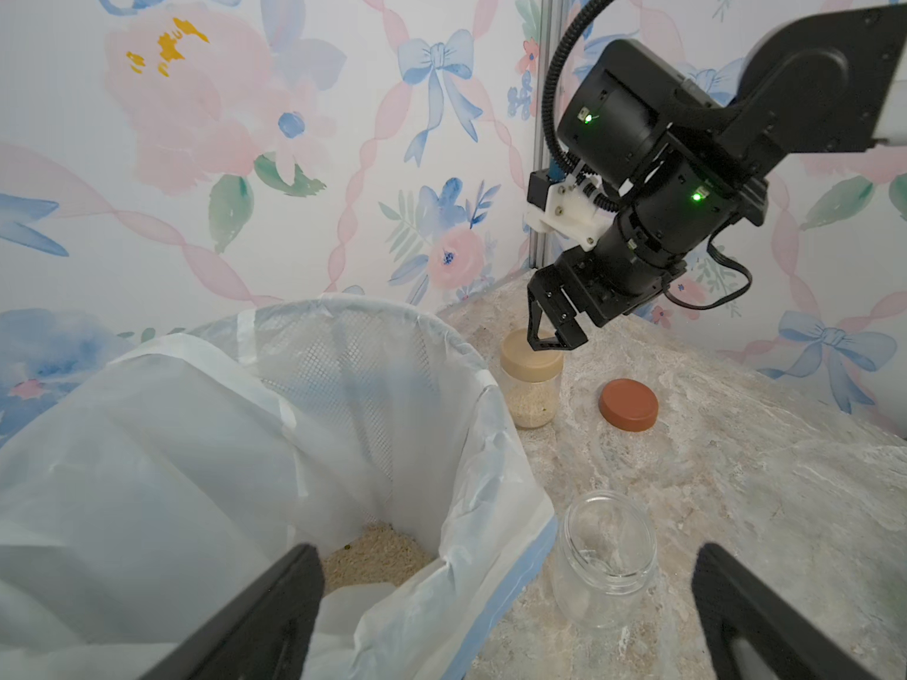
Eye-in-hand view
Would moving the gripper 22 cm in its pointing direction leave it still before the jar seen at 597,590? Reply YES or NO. NO.
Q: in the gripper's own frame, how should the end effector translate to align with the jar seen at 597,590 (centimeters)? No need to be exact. Getting the TCP in line with the jar seen at 597,590 takes 7 cm to the right and 23 cm down.
